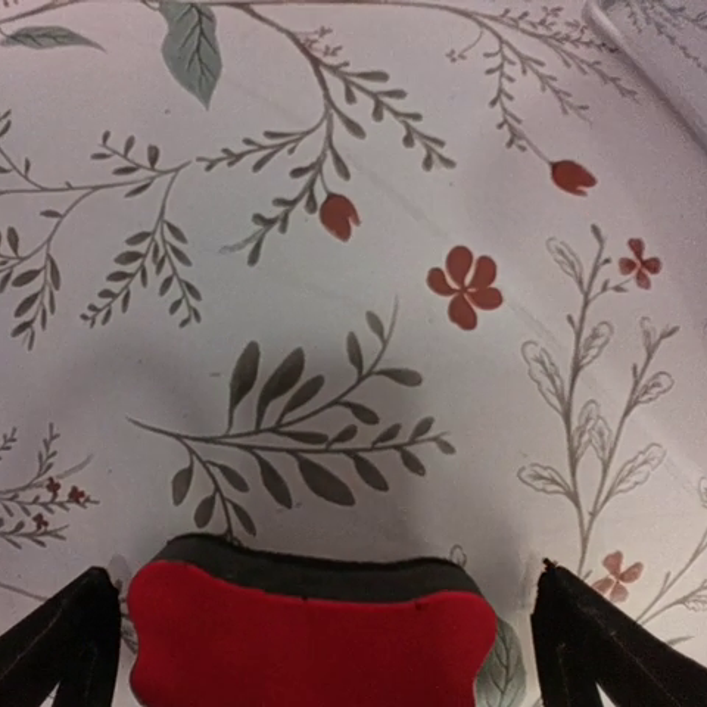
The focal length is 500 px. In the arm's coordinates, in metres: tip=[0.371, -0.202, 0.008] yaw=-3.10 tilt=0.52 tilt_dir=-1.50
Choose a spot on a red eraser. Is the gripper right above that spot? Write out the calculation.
Red eraser: at (308, 654)
Spot straight below the gripper: (326, 601)
Error right in the image: about -0.003 m
Error up in the image: about -0.005 m
Image right, in the arm's axes = (cos(yaw), sin(yaw)) = (cos(-3.10), sin(-3.10)) = (-0.999, -0.042)
Image up, in the arm's axes = (-sin(yaw), cos(yaw)) = (0.042, -0.999)
Move = error right * image right + error up * image up = -0.003 * (-0.999, -0.042) + (-0.005) * (0.042, -0.999) = (0.003, 0.005) m
Target = tip + move = (0.371, -0.202) + (0.003, 0.005) = (0.374, -0.197) m
Distance to move = sqrt(0.003^2 + 0.005^2) = 0.006 m
Lined up (within 0.02 m)? 0.006 < 0.02, so yes
